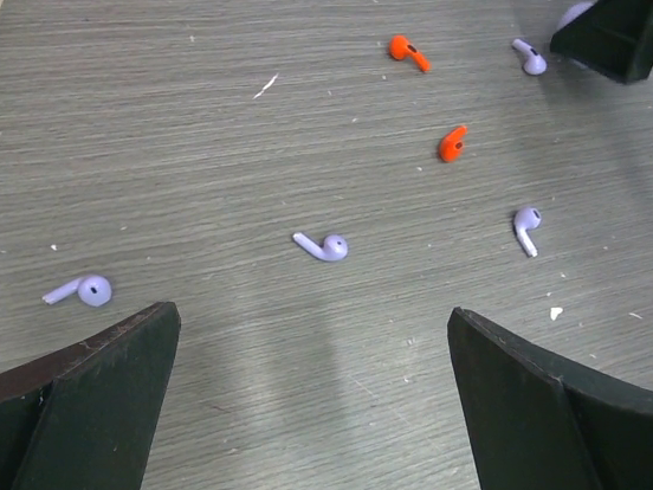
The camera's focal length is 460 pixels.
Prompt: Report the point-to-point distance between the point at [234, 385] and the point at [285, 359]. In mm, please. Roughly is fine.
Response: 31

Prompt: Camera-to-point at [285, 359] range? In mm, please. Roughly is fine.
Response: 257

Prompt: The point at [385, 353] is how far from the camera? In mm, please. Roughly is fine.
Response: 272

Prompt: If I'm looking through this camera, how far away is the point at [125, 472]? In mm, please. Roughly is fine.
Response: 107

Prompt: Determine the distance from the point at [125, 472] to the point at [385, 353]. In mm, please. Roughly is fine.
Response: 184

